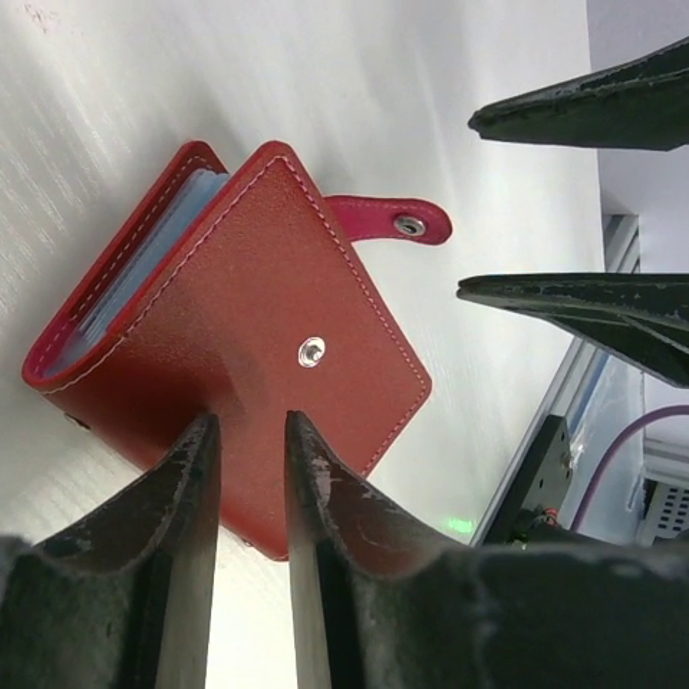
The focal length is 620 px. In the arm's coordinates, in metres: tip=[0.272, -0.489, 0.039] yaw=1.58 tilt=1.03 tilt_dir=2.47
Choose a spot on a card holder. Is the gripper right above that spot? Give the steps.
Card holder: pixel (236, 325)
Going straight down, the gripper lands at: (234, 419)
Error right in the image ≈ -0.003 m
Error up in the image ≈ 0.024 m
Image right, in the arm's axes = (cos(yaw), sin(yaw)) = (cos(1.58), sin(1.58)) = (-0.009, 1.000)
Image up, in the arm's axes = (-sin(yaw), cos(yaw)) = (-1.000, -0.009)
Move = error right · image right + error up · image up = -0.003 · (-0.009, 1.000) + 0.024 · (-1.000, -0.009) = (-0.024, -0.003) m
Goal = tip + move = (0.272, -0.489) + (-0.024, -0.003) = (0.248, -0.492) m
Distance to move = √((-0.024)² + (-0.003)²) = 0.024 m
Lined up (within 0.02 m)? 0.024 ≥ 0.02, so no
